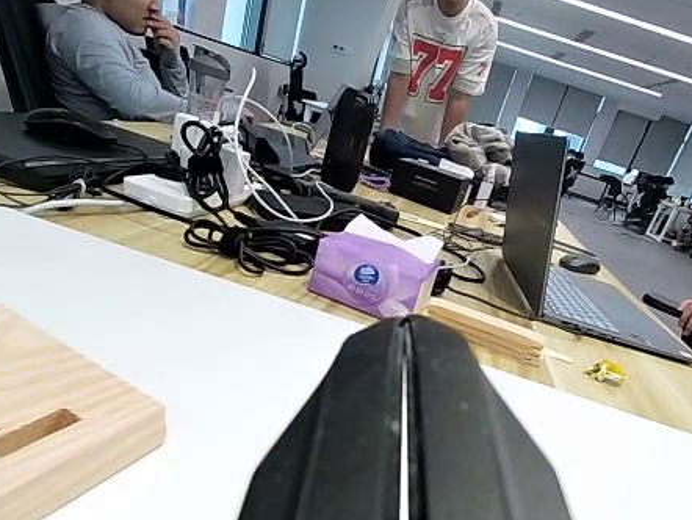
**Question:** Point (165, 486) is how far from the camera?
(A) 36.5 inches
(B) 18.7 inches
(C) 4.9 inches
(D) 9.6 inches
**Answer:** (D)

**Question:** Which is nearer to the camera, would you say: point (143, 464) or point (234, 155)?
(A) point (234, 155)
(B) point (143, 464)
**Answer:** (B)

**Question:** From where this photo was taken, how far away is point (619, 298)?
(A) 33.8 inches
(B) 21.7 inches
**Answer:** (A)

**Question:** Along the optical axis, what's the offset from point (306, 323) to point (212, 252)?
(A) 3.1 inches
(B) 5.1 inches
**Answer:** (B)

